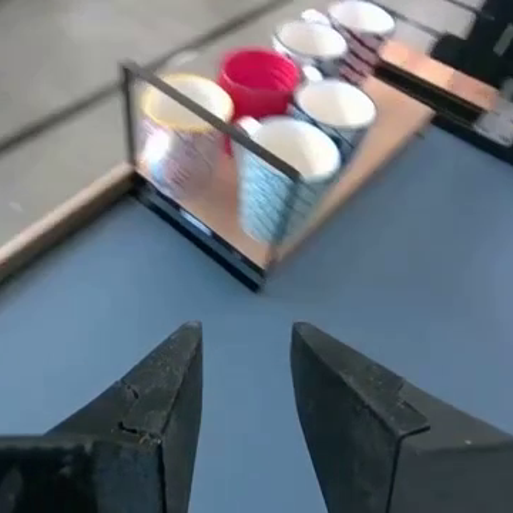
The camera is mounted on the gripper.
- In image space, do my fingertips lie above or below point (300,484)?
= above
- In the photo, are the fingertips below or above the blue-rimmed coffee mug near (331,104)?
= below
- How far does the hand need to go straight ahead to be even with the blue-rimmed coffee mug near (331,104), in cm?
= 39.9
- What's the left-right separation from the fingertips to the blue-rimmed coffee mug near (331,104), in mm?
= right 116
